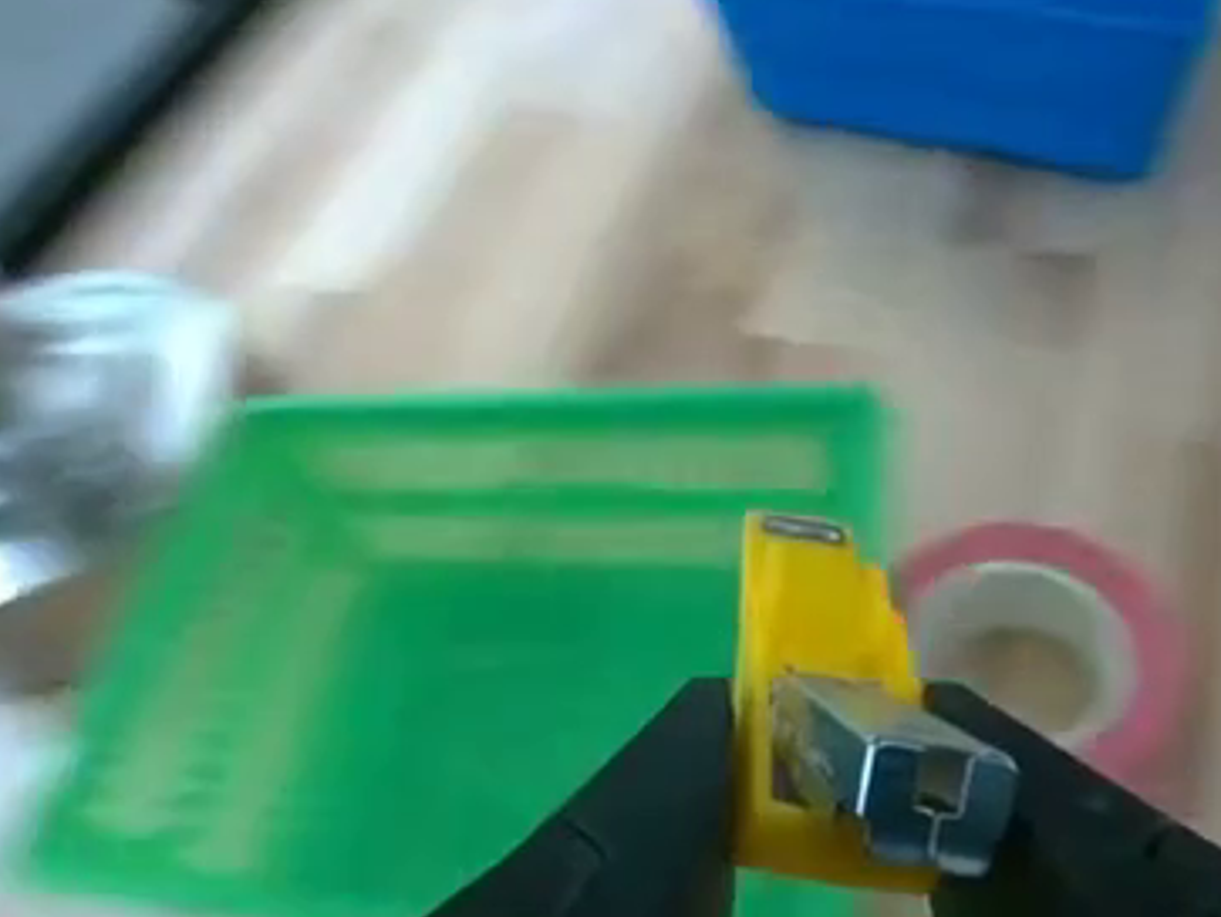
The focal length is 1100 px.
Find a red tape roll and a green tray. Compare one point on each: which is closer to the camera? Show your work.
Red tape roll: pixel (1013, 578), depth ≈ 22.7 cm
Green tray: pixel (436, 598), depth ≈ 27.6 cm
Compare the depths: 22.7 < 27.6
Closer: red tape roll
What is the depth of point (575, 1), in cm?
42.9
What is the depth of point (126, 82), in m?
0.427
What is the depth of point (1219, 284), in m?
0.289
